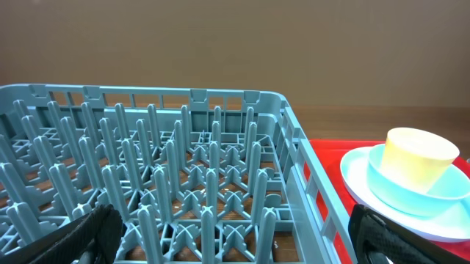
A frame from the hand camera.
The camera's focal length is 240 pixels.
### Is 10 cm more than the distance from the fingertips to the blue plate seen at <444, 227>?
No

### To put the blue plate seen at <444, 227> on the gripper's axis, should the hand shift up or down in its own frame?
Down

